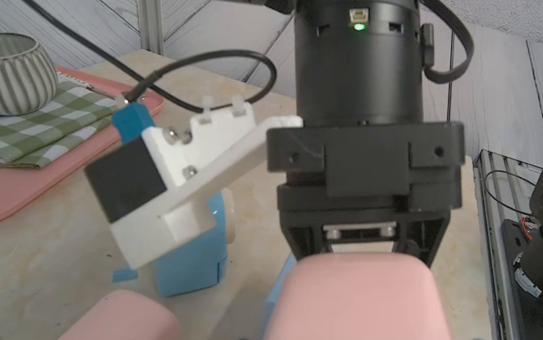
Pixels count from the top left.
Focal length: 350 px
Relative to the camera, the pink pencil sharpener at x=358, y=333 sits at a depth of 0.080 m.
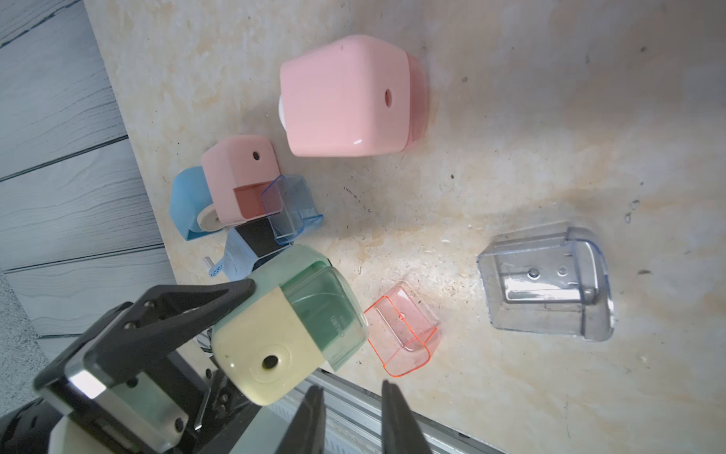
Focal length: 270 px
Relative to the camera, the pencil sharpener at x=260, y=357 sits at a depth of 0.140 m.
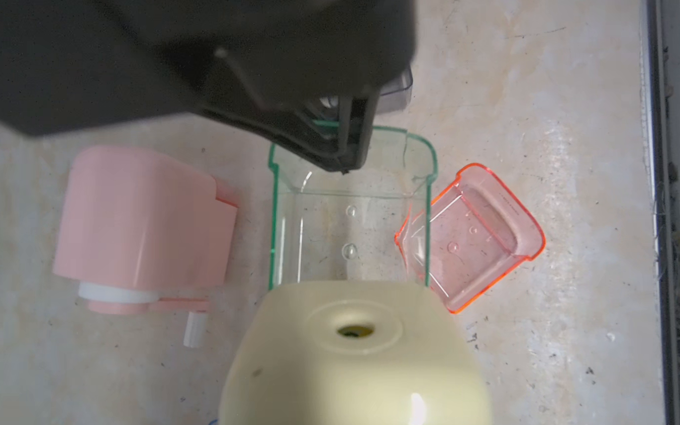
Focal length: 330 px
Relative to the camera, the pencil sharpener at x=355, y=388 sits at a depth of 0.057 m.
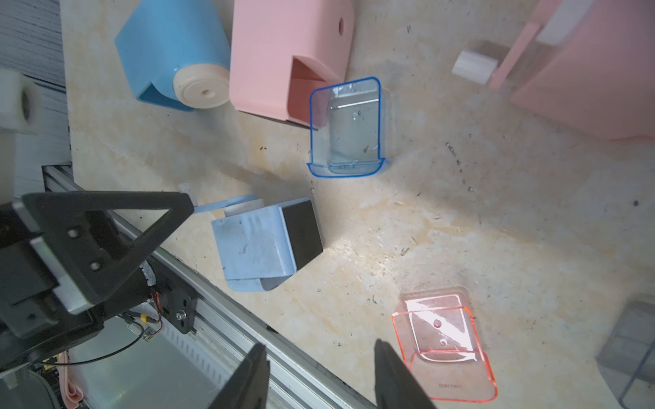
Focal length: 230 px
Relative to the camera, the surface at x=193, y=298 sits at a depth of 0.298 m.
